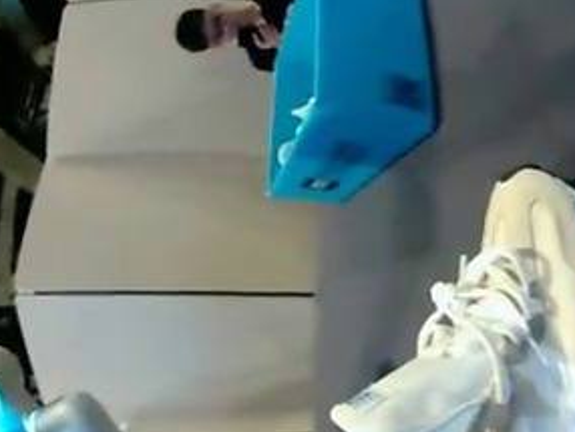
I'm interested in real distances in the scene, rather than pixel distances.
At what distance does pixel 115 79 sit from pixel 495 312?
2005 millimetres

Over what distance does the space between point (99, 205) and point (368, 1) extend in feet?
5.20

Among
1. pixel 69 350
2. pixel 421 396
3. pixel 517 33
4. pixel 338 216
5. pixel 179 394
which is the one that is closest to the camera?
pixel 421 396

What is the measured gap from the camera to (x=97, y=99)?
1.83 meters

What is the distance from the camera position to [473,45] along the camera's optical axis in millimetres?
386

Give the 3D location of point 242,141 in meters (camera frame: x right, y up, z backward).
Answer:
(-0.215, 0.356, -1.981)

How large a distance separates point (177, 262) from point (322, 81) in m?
1.38

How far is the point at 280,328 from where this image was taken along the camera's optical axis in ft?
5.65

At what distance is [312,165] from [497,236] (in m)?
0.39

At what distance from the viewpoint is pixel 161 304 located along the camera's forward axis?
5.334 feet

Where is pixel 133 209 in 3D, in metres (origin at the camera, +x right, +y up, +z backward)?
(-0.667, 0.050, -1.767)

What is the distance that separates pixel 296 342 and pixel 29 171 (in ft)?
16.88

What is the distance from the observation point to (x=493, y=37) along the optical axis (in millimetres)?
351

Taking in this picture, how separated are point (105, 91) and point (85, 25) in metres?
0.38

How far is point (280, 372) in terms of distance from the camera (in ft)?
5.87

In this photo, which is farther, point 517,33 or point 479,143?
point 479,143

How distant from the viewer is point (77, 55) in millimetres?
1781

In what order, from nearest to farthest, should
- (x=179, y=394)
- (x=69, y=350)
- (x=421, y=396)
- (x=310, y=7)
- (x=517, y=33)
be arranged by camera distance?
(x=421, y=396)
(x=517, y=33)
(x=310, y=7)
(x=69, y=350)
(x=179, y=394)

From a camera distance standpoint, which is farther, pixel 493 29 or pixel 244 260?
pixel 244 260

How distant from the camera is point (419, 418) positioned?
168 millimetres

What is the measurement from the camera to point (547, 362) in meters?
0.18

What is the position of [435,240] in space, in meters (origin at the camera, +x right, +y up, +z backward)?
(0.161, -0.023, -0.443)

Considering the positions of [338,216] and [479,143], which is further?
[338,216]
